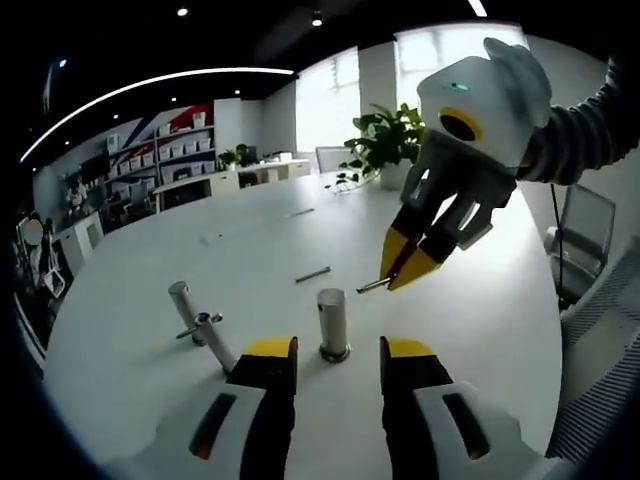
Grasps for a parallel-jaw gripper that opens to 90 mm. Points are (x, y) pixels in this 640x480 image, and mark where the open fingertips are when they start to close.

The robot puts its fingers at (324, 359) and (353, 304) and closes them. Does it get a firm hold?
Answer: Yes

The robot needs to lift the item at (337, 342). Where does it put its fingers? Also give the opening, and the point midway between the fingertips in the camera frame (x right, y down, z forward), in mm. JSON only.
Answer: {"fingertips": [[313, 356], [347, 302]], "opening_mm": 62, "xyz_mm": [0, 62, 154]}

